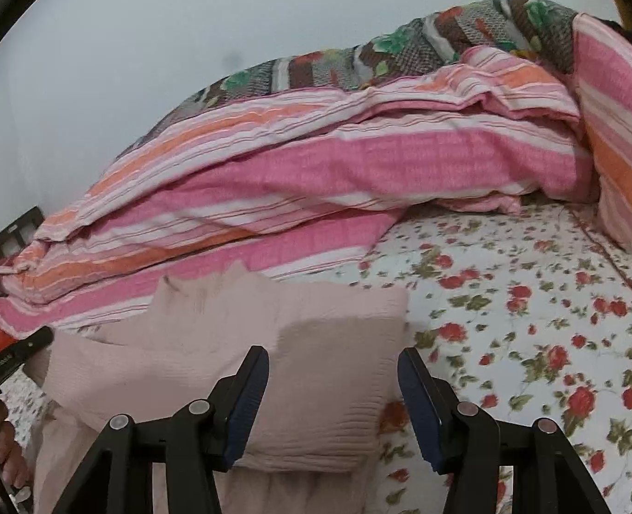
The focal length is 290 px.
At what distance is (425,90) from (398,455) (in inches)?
14.12

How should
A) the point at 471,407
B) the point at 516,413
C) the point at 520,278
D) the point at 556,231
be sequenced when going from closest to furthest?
the point at 471,407
the point at 516,413
the point at 520,278
the point at 556,231

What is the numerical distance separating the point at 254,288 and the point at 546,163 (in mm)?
374

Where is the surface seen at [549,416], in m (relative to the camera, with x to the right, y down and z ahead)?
(0.121, 0.081, 0.092)

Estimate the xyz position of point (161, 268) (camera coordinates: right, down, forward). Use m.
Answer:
(-0.245, 0.014, 0.406)

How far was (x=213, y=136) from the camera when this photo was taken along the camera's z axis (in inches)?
13.26

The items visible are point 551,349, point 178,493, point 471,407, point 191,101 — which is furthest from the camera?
point 191,101

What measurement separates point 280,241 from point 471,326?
9.63 inches

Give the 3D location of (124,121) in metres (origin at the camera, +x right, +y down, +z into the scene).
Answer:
(-0.496, -0.360, 0.553)

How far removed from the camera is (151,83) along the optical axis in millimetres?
511

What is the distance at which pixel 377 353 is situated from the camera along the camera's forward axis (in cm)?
16.0

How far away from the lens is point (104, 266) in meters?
0.408

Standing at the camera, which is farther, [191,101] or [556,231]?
[191,101]

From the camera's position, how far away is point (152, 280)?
1.277ft

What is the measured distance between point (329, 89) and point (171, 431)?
0.441m

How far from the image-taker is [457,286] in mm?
216

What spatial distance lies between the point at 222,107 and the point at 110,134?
1.516ft

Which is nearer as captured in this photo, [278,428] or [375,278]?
[278,428]

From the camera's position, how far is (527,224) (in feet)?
0.880

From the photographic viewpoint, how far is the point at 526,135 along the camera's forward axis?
0.808 ft

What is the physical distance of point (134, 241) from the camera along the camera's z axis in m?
0.379

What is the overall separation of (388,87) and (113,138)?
687mm
